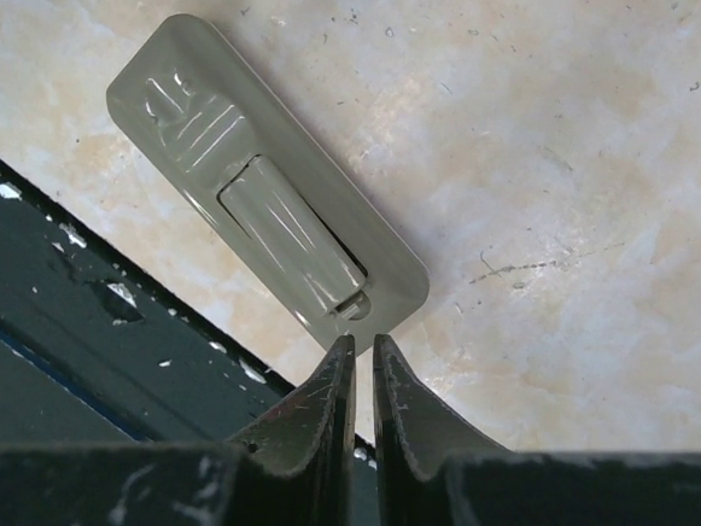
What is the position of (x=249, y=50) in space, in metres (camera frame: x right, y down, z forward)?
(-0.036, -0.077, 0.191)

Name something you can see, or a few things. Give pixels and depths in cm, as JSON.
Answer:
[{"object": "slim grey-white remote control", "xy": [267, 226], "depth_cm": 18.5}]

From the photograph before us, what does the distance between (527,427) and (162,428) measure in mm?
160

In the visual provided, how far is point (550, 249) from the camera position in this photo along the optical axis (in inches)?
7.45

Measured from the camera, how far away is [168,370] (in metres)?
0.230

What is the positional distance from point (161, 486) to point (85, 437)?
244 millimetres

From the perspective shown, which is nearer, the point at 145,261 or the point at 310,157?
the point at 310,157

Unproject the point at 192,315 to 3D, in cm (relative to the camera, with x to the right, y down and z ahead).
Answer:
(-6.6, 2.2, 22.3)

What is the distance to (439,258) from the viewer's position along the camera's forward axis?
19.8 centimetres

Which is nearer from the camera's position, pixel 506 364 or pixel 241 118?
pixel 241 118

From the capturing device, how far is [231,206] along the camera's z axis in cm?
18.7

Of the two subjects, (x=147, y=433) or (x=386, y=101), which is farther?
(x=147, y=433)

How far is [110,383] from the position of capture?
0.775ft

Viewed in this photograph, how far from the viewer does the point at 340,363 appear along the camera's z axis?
0.116 metres

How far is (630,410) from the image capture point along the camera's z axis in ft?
0.652

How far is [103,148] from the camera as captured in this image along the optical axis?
0.695 ft

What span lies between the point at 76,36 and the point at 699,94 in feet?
0.736

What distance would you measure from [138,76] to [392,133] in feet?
0.294
